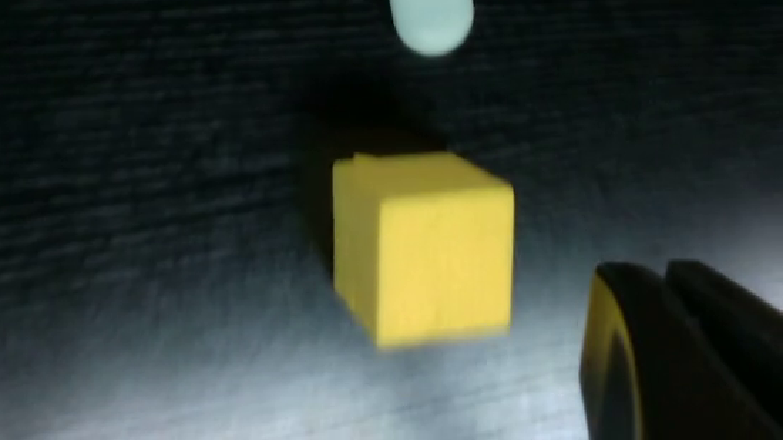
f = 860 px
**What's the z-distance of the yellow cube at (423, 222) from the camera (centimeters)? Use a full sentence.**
The z-distance from the camera to the yellow cube at (423, 222) is 21.1 cm.

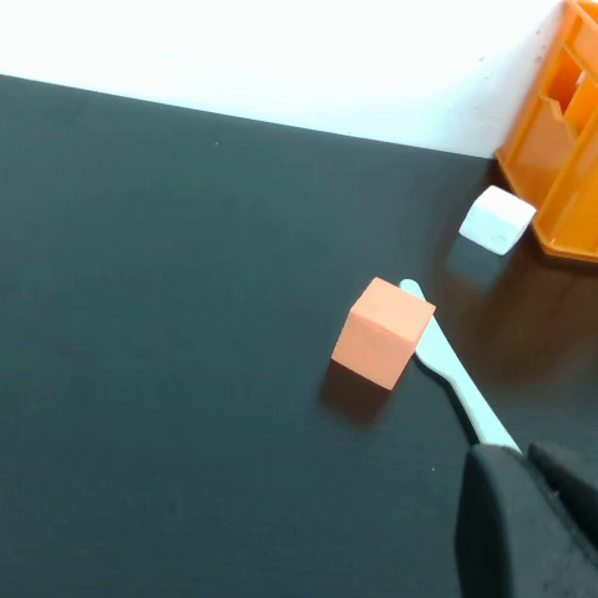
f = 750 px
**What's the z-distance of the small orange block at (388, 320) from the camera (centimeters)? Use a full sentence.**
The z-distance from the camera to the small orange block at (388, 320) is 39.7 cm.

